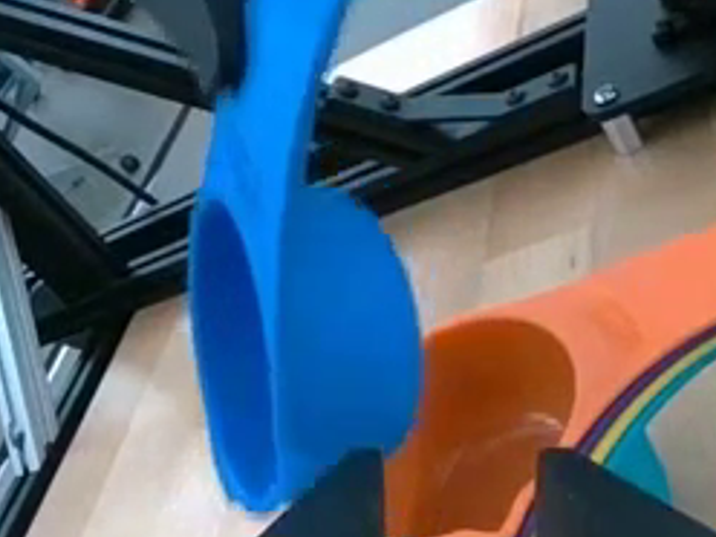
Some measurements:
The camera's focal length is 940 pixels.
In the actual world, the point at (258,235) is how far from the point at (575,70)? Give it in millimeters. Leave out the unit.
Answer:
280
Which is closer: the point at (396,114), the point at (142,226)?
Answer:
point at (396,114)
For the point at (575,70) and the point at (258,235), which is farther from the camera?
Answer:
point at (575,70)
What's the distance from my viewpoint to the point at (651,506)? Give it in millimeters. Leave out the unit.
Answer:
86
